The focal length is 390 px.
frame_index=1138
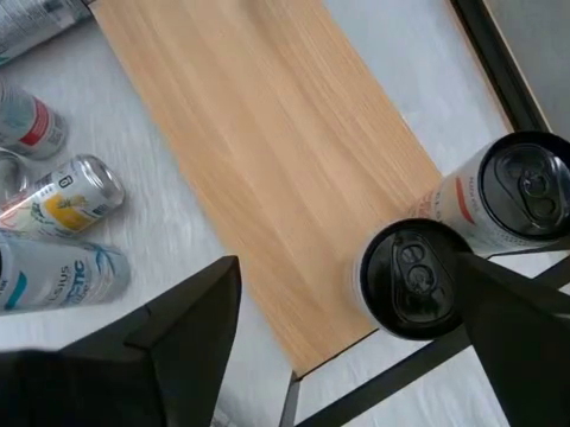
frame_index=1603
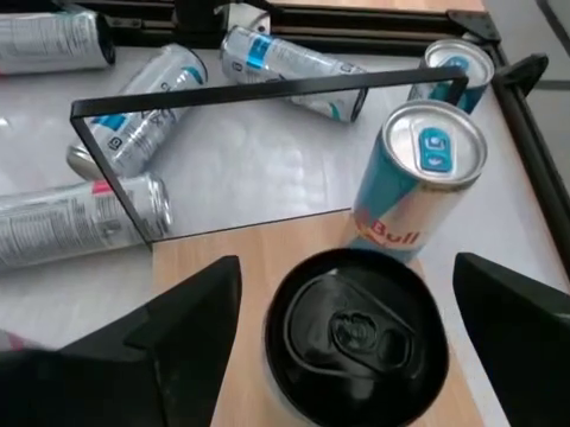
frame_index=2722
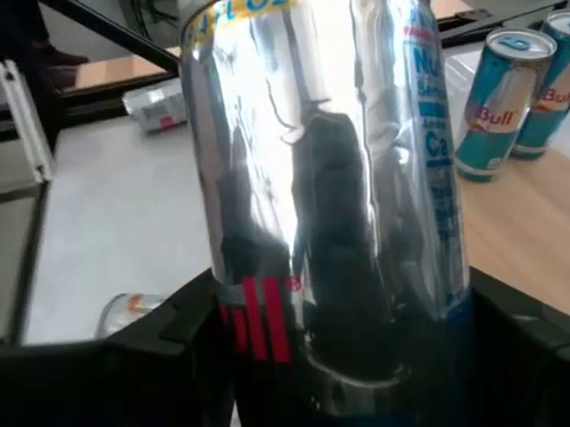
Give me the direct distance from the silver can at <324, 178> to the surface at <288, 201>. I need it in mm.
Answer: 7 mm
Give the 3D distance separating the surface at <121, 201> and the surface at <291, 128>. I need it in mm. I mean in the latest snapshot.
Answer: 453 mm
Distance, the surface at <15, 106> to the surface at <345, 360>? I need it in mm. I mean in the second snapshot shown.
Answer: 457 mm
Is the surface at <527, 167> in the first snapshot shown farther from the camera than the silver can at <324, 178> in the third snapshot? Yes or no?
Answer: yes
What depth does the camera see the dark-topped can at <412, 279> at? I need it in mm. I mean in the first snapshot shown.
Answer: 168 mm
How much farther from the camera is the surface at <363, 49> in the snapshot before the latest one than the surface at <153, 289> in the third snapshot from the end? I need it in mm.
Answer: 97 mm
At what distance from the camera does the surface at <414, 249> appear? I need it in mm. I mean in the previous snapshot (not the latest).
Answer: 224 mm
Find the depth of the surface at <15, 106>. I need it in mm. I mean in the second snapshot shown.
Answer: 422 mm
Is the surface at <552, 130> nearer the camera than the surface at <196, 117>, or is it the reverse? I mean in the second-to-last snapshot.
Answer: the surface at <196, 117>
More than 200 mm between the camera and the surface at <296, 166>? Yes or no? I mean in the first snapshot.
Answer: yes
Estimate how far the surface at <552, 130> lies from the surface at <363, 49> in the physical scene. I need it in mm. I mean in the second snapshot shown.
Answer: 1466 mm
